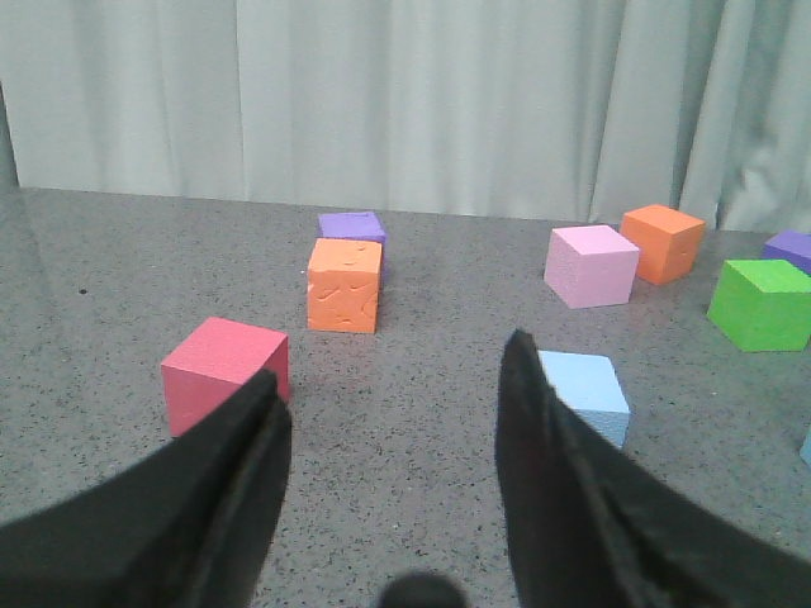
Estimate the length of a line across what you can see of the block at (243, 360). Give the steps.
Actual size ≈ 8.2 cm
Edges: (164, 386), (287, 346)
Apparent size = √((287 − 164)² + (386 − 346)²) = 129 px
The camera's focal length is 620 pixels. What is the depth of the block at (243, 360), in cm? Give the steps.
Distance from the camera = focal length × actual size / apparent size = 620 × 8.2 / 129 = 39.4 cm
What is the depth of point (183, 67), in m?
0.73
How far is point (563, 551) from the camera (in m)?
0.09
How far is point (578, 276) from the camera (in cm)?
58.8
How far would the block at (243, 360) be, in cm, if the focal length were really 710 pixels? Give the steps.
Distance from the camera = focal length × actual size / apparent size = 710 × 8.2 / 129 = 45.1 cm
